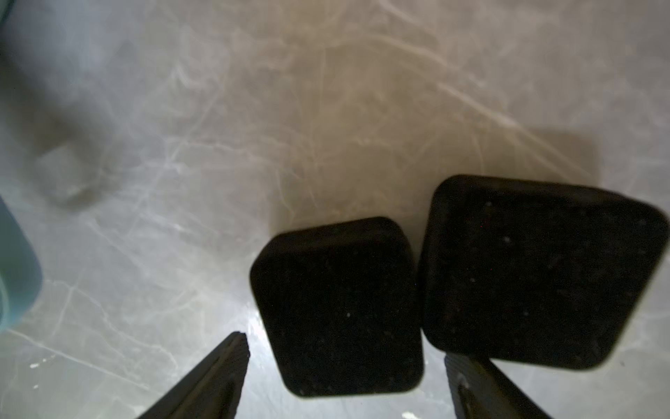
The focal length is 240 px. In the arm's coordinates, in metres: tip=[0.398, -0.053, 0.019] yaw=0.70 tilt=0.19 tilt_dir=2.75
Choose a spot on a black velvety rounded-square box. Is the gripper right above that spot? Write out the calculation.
Black velvety rounded-square box: pixel (333, 281)
Going straight down, the gripper lands at: (342, 344)
Error right in the image ~ -0.002 m
Error up in the image ~ 0.035 m
Image right, in the arm's axes = (cos(yaw), sin(yaw)) = (cos(0.70), sin(0.70)) = (0.765, 0.644)
Image up, in the arm's axes = (-sin(yaw), cos(yaw)) = (-0.644, 0.765)
Move = error right * image right + error up * image up = -0.002 * (0.765, 0.644) + 0.035 * (-0.644, 0.765) = (-0.024, 0.025) m
Target = tip + move = (0.398, -0.053) + (-0.024, 0.025) = (0.374, -0.028) m
Length of the move = sqrt((-0.024)**2 + 0.025**2) = 0.035 m
Lined up (within 0.02 m)? 0.035 >= 0.02, so no
